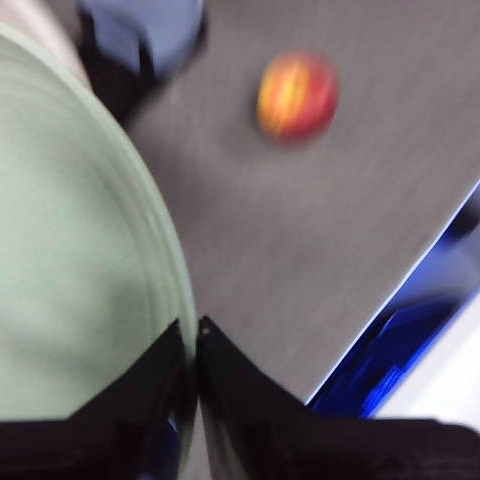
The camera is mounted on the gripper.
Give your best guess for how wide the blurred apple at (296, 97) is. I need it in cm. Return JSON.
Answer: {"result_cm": 7.5}
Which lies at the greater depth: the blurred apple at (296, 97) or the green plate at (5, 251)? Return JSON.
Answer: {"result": "blurred apple"}
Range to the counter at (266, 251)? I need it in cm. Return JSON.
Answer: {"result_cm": 44.2}
